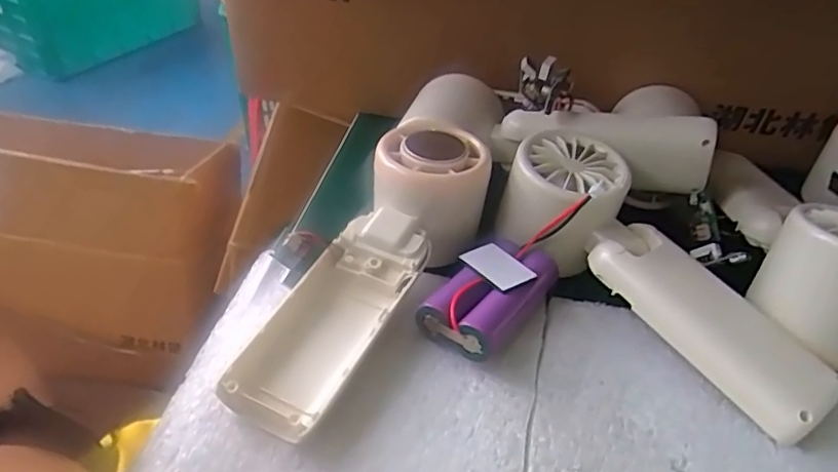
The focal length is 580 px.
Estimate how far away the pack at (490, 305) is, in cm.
25.6
